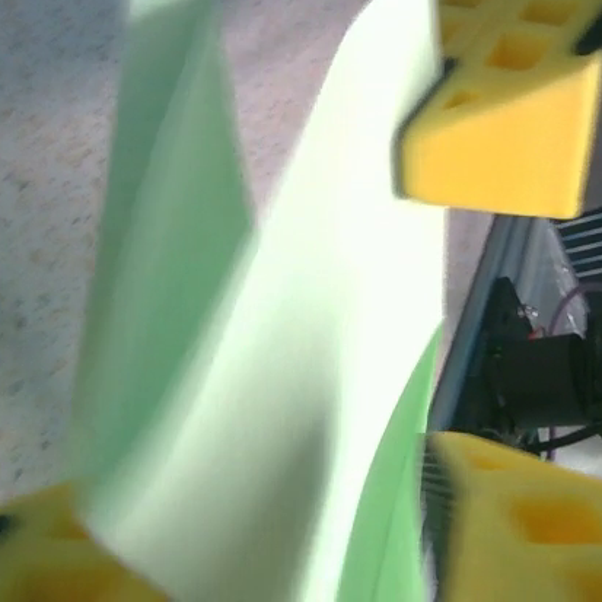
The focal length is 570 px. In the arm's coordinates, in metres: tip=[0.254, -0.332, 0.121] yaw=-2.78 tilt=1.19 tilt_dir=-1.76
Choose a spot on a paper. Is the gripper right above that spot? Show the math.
Paper: at (330, 273)
Going straight down, the gripper lands at: (17, 477)
Error right in the picture ≈ -0.011 m, after correcting for the viewing angle (in raw pixels, the point is right of the landing spot)
Error up in the picture ≈ 0.028 m
Picture right, in the arm's axes = (cos(yaw), sin(yaw)) = (cos(-2.78), sin(-2.78)) = (-0.935, -0.354)
Picture up, in the arm's axes = (-sin(yaw), cos(yaw)) = (0.354, -0.935)
Move = error right × picture right + error up × picture up = -0.011 × (-0.935, -0.354) + 0.028 × (0.354, -0.935) = (0.020, -0.022) m
New position = tip + move = (0.254, -0.332) + (0.020, -0.022) = (0.274, -0.354) m
Length of the move = √(0.020² + (-0.022)²) = 0.030 m
Lined up (within 0.02 m)? 0.030 ≥ 0.02, so no
